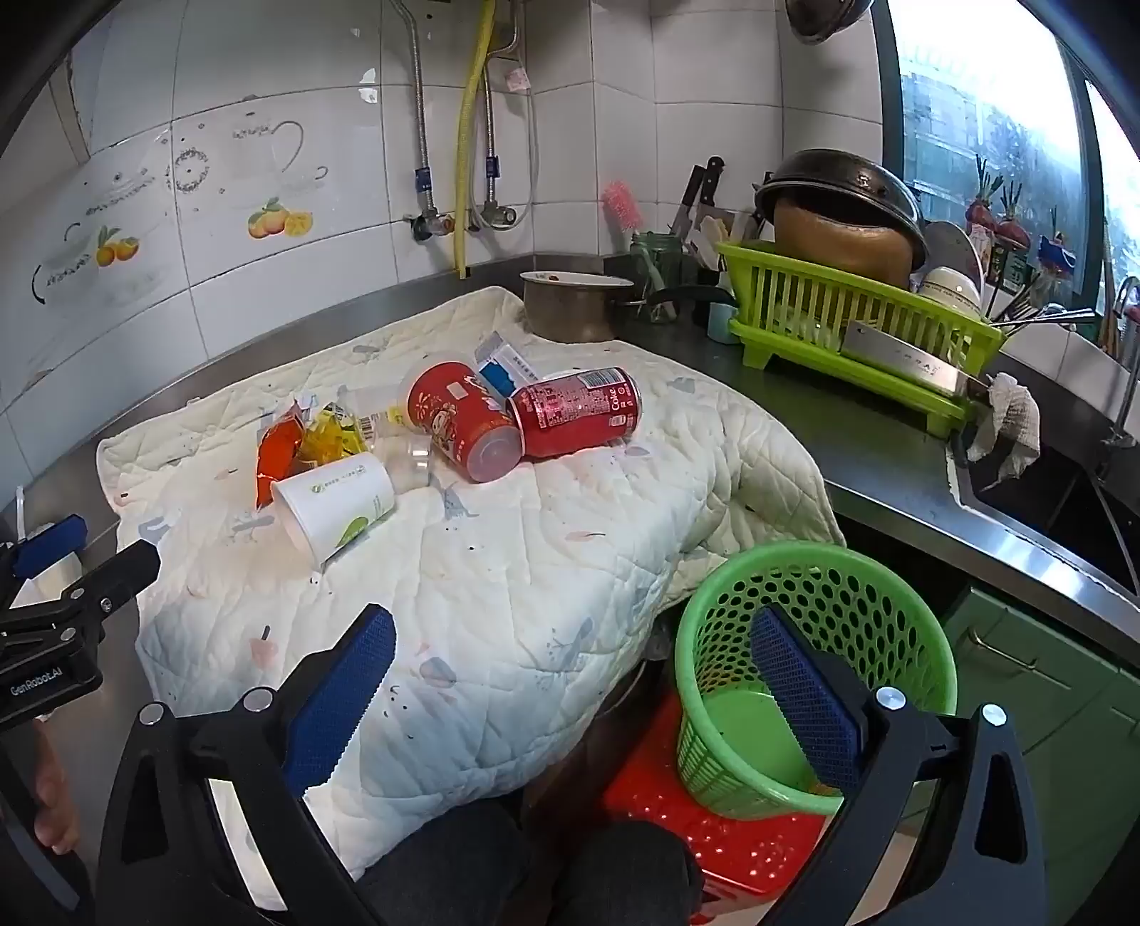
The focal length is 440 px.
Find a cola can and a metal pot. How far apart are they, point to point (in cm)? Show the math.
Cola can: at (571, 413), depth ≈ 36.3 cm
Metal pot: at (845, 188), depth ≈ 36.2 cm
Offset across the image ≈ 45.1 cm
Depth offset = 36.3 − 36.2 = 0.1 cm
Distance = √(offset across the image² + depth offset²) = √(45.1² + 0.1²) = 45.1 cm
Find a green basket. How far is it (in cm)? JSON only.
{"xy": [742, 763], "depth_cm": 23.0}
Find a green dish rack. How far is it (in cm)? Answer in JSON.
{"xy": [797, 307], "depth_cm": 49.4}
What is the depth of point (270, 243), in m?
0.424
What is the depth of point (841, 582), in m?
0.382
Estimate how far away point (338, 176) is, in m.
0.450
